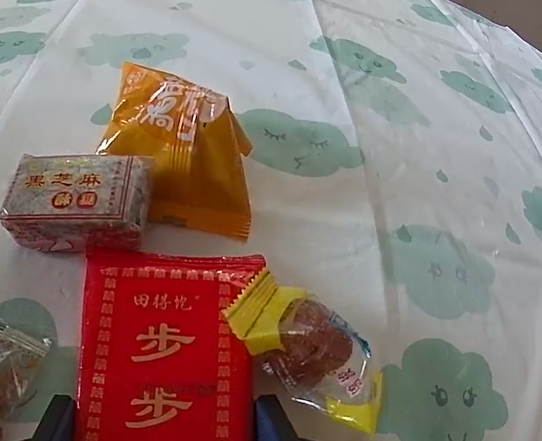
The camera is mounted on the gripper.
So which is further, the orange pouch at [184, 149] or the yellow-ended sweet at [313, 353]? Format: JSON
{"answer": "orange pouch"}
Roughly how far is the yellow-ended sweet at [313, 353] from the orange pouch at [184, 149] in the actual scene, in cm? Format: JSON
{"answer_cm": 8.3}
Which would the camera see as farther away: the red cake packet at [164, 401] or the sesame block at [79, 200]? Format: JSON
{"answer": "sesame block"}
In this picture, how far from the camera is point [36, 54], in cm? Format: JSON
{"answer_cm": 21.5}
Tell me the distance from the viewpoint to point [145, 396]. Give it in cm. Format: JSON
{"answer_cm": 10.2}
Is the separation between point [447, 82] and the camera under 40 centimetres? Format: JSON
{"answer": true}
How far apart, point to point, are point [113, 49] and point [36, 54], in cm? Format: JSON
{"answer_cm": 4.9}
Distance of point [305, 232] from the lens, in cm? Format: JSON
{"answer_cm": 16.8}
